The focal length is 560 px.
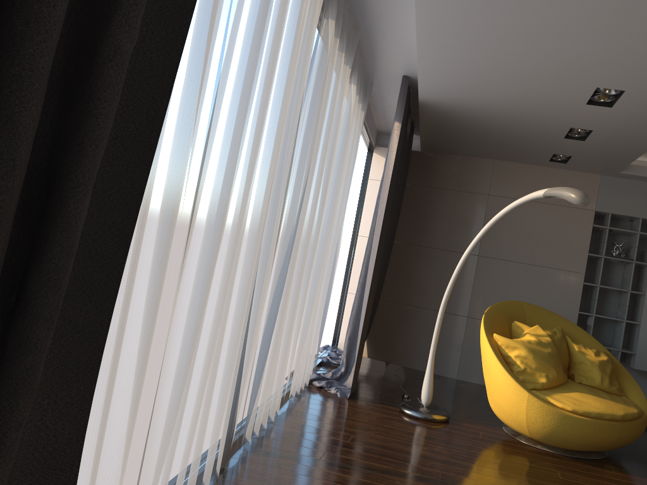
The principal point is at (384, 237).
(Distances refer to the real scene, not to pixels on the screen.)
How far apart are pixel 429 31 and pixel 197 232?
2037 mm

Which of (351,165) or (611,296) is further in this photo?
(611,296)

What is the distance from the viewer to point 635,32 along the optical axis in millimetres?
2844

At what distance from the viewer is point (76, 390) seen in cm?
103

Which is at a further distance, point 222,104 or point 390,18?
point 390,18

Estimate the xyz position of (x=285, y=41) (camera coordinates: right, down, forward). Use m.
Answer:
(-0.43, -0.85, 2.43)

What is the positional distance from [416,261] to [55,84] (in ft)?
18.4

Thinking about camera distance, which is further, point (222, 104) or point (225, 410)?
point (225, 410)

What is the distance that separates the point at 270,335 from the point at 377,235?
1.76 m

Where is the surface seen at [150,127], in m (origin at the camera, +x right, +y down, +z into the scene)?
(-0.46, -0.22, 1.09)

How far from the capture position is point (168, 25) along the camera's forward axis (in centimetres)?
110

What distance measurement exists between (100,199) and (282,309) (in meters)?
2.20

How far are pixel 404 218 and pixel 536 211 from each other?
1500mm

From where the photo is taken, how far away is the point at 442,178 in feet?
21.1

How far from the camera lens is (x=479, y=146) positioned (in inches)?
229

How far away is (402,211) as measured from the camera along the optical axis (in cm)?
655

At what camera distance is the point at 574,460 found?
12.7ft

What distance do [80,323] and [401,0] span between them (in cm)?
289

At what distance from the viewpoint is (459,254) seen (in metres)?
6.29

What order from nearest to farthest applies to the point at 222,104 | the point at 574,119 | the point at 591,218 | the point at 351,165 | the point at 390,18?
the point at 222,104 → the point at 390,18 → the point at 574,119 → the point at 351,165 → the point at 591,218

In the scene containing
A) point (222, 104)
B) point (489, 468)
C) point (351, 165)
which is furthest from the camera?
point (351, 165)

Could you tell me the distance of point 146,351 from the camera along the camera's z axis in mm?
1555

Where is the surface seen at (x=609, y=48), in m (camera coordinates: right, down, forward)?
(1.25, -1.04, 3.08)
